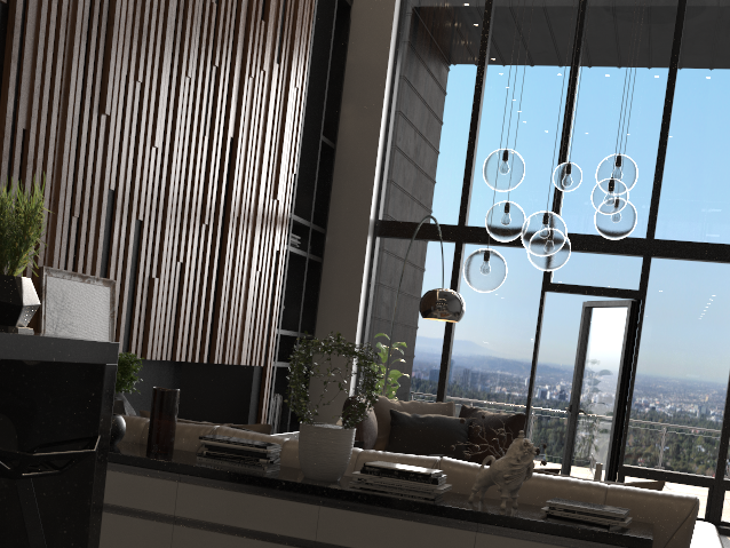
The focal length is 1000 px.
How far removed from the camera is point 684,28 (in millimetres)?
9481

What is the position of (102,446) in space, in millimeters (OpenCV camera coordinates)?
(-592, 386, 2203)

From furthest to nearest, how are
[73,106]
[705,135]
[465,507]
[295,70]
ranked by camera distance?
1. [705,135]
2. [295,70]
3. [73,106]
4. [465,507]

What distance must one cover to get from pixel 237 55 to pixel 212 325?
1.88 meters

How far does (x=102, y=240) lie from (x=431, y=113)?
503cm

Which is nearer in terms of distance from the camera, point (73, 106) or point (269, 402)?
point (73, 106)

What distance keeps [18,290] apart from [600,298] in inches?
996

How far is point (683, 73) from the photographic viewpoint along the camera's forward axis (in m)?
9.44

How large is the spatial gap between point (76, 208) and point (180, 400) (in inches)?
106

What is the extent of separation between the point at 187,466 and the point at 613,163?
3082 millimetres

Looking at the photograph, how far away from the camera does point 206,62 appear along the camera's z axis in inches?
268

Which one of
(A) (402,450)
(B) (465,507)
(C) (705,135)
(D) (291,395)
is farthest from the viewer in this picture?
(C) (705,135)

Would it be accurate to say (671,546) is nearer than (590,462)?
Yes

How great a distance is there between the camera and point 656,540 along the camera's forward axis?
3605mm

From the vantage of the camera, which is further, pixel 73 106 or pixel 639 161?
pixel 639 161

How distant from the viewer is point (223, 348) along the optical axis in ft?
24.4

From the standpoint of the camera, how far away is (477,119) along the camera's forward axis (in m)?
9.80

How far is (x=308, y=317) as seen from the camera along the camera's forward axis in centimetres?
984

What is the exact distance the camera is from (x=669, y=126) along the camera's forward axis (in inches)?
371

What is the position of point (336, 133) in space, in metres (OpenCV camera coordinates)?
(-0.28, -1.33, 9.96)

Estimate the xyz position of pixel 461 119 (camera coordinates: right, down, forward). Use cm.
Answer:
(92, -145, 996)

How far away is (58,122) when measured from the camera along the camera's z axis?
207 inches

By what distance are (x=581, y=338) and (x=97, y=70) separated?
5.96 meters
